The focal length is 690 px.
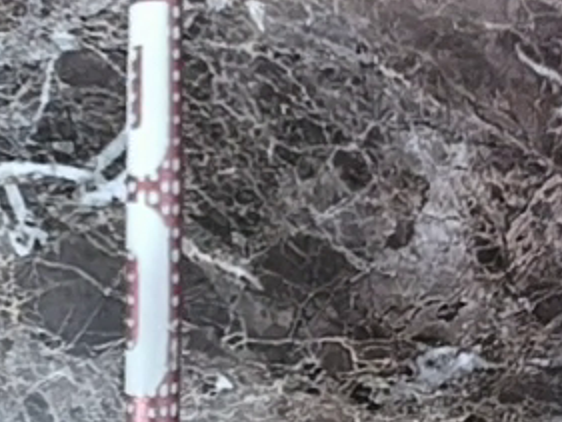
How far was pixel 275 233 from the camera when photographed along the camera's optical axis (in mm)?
171

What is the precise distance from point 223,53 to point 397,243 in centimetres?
6.6

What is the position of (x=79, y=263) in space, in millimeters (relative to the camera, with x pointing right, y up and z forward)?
(-53, -14, 176)

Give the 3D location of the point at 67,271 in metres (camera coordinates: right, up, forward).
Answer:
(-0.057, -0.016, 0.176)

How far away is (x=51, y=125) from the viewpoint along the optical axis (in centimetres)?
18.0

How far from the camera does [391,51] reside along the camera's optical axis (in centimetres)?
17.1

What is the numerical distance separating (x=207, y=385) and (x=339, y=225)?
0.170 feet

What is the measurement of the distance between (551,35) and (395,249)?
69 mm

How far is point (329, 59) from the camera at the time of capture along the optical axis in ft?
0.568

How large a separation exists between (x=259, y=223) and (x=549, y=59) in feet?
0.284

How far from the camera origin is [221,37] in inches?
6.96

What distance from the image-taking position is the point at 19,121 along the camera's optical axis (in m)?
0.181

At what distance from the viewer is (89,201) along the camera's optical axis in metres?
0.177

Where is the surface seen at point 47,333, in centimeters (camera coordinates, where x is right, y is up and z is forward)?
(-6.2, -3.3, 17.5)

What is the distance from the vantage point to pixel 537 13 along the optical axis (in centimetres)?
16.8

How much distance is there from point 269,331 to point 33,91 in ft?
0.304

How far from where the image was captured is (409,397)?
16.4 cm

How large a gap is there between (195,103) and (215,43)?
0.017 metres
